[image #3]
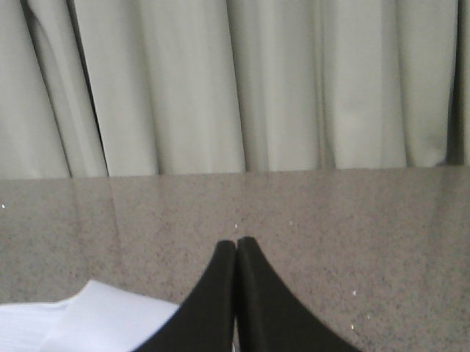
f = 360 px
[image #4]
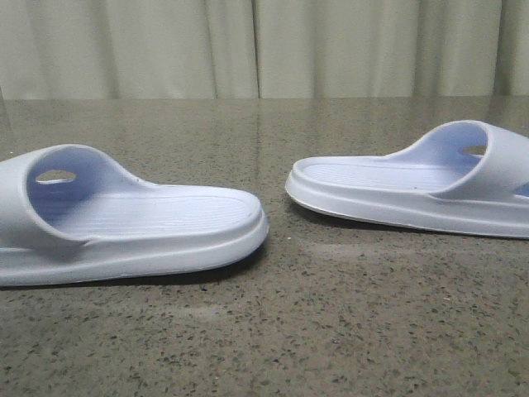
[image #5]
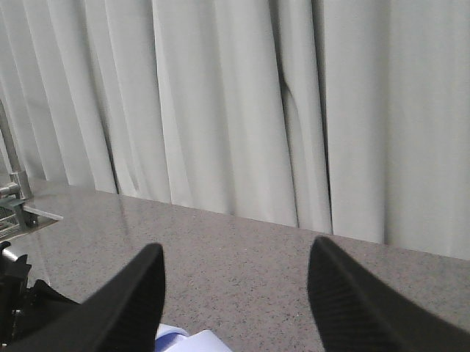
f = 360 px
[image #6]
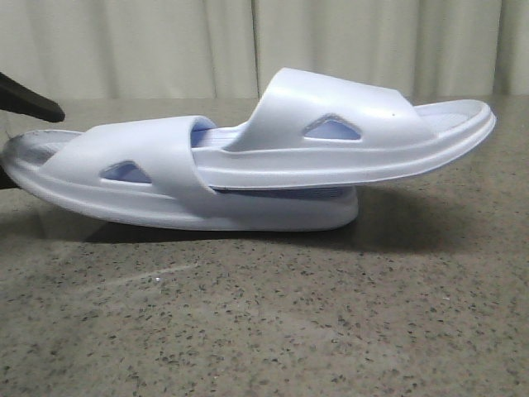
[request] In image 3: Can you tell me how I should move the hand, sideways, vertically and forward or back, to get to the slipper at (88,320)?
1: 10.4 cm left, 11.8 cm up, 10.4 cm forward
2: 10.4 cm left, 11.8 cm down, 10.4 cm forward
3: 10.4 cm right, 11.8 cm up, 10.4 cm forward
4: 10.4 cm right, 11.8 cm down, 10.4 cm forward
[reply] 2: 10.4 cm left, 11.8 cm down, 10.4 cm forward
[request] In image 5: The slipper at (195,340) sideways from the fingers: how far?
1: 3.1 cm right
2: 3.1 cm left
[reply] 2: 3.1 cm left
